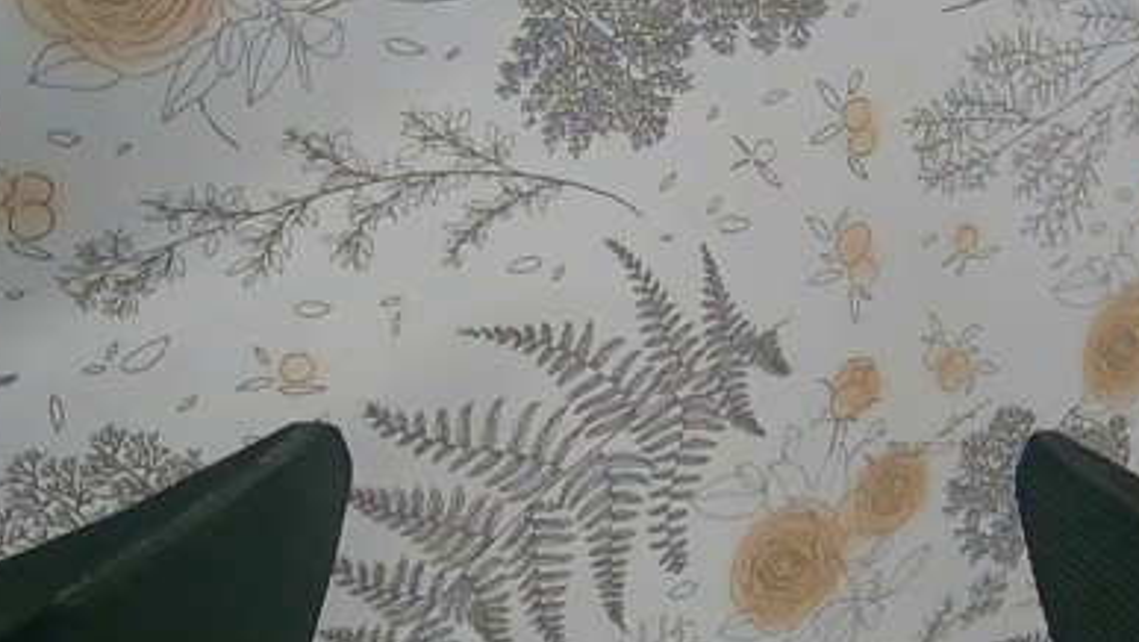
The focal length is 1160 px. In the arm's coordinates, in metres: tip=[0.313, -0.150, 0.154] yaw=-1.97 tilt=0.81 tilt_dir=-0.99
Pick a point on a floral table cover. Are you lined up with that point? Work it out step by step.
Floral table cover: pixel (696, 66)
Going straight down, the gripper lands at: (376, 270)
Offset right in the image ≈ 0.083 m
Offset up in the image ≈ 0.045 m
Image right, in the arm's axes = (cos(yaw), sin(yaw)) = (cos(-1.97), sin(-1.97)) = (-0.389, -0.921)
Image up, in the arm's axes = (-sin(yaw), cos(yaw)) = (0.921, -0.389)
Move = offset right · image right + offset up · image up = 0.083 · (-0.389, -0.921) + 0.045 · (0.921, -0.389) = (0.009, -0.094) m
New position = tip + move = (0.313, -0.150) + (0.009, -0.094) = (0.322, -0.244) m
Length of the move = √(0.009² + (-0.094)²) = 0.094 m
Lined up (within 0.02 m)? 0.094 ≥ 0.02, so no
